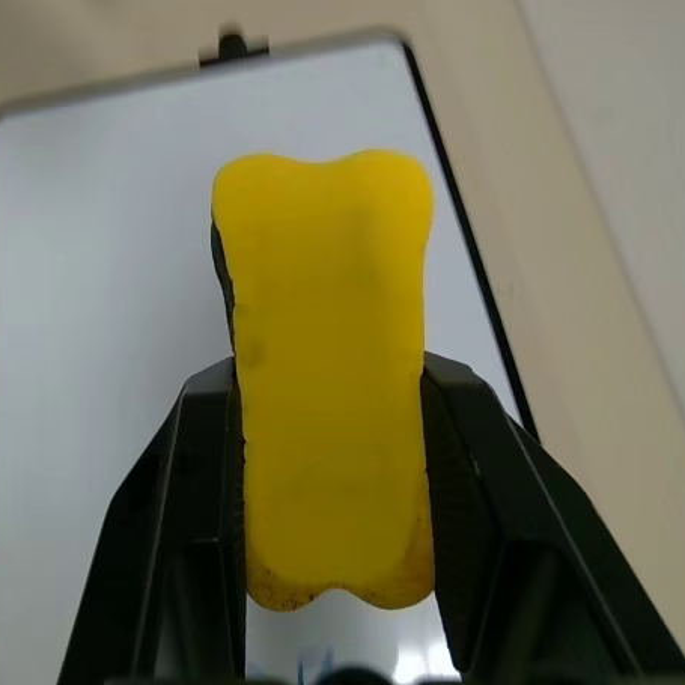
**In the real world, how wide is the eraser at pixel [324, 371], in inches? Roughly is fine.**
1

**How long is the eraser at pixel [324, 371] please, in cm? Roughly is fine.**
6

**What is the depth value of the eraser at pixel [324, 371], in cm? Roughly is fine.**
8

